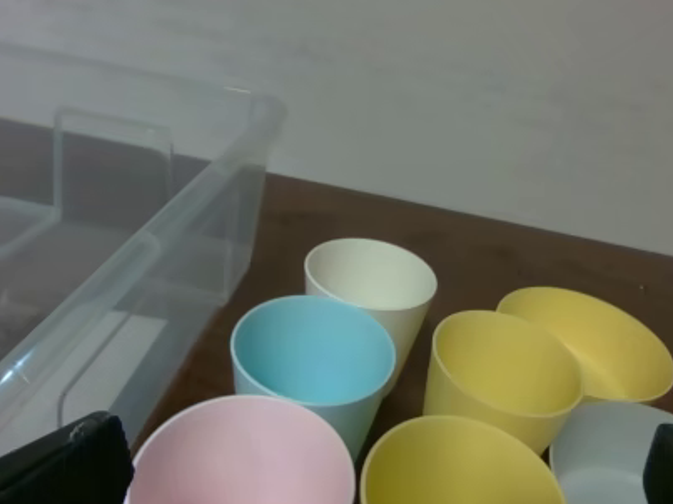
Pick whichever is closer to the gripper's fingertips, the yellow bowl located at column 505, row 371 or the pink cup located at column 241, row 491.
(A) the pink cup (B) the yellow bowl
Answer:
(A)
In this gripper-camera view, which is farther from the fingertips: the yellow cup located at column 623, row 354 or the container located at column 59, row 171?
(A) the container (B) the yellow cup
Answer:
(A)
